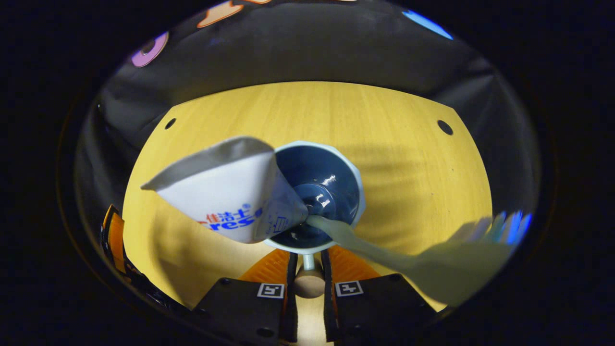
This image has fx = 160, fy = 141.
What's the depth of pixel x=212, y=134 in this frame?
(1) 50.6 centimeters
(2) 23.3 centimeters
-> 2
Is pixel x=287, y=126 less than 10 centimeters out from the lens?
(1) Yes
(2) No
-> 2
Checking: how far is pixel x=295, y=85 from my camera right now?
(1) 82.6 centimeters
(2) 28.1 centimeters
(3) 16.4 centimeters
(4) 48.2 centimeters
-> 2
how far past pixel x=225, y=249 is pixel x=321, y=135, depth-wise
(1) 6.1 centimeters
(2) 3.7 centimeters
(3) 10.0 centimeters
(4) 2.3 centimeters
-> 1
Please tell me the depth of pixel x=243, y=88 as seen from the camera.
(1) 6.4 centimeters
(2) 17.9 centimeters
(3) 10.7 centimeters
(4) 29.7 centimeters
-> 4
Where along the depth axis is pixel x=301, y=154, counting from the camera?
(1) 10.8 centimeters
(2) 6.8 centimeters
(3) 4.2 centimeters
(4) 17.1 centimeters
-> 1
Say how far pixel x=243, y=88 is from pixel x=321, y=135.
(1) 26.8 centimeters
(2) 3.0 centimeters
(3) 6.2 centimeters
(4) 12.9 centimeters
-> 1
